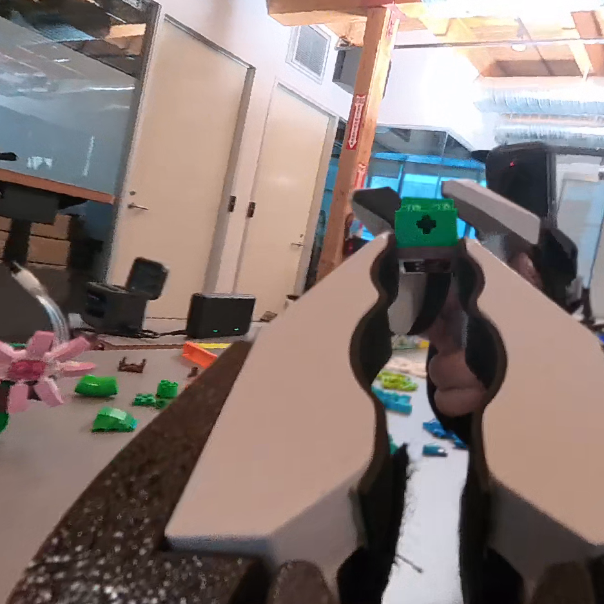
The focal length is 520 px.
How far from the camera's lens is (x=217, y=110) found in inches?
191.31

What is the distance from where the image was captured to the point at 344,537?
0.235ft

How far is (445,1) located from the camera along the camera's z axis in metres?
3.141

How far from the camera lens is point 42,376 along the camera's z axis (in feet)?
1.131

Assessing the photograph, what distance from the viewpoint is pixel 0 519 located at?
267 millimetres
